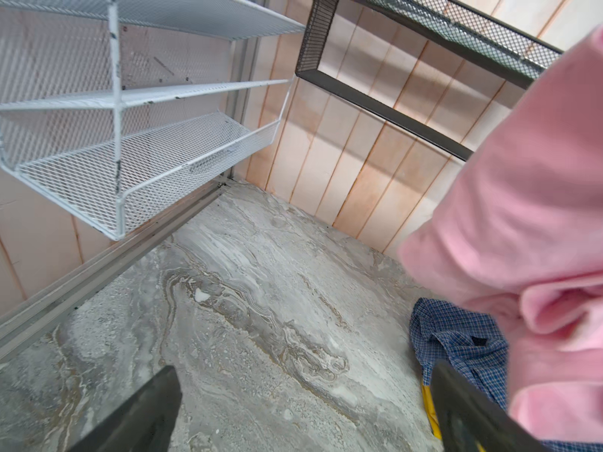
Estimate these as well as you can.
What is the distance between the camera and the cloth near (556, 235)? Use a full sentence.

The cloth near (556, 235) lies at roughly 0.122 m from the camera.

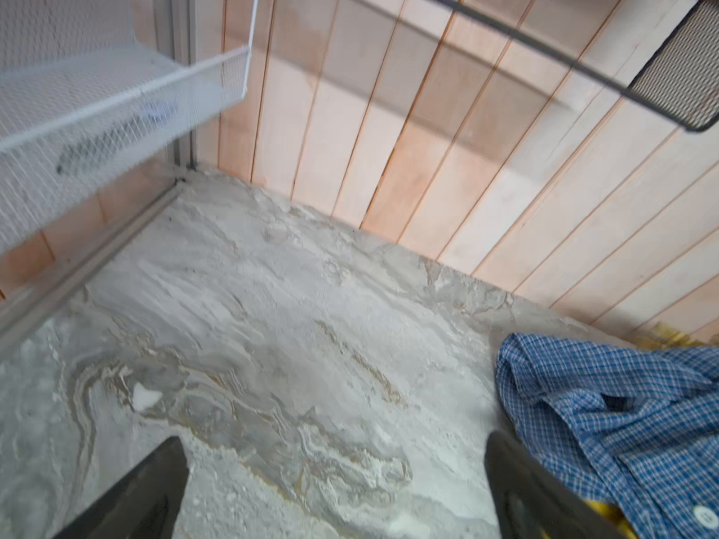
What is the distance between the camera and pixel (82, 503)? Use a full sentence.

Pixel (82, 503) lies at roughly 0.172 m from the camera.

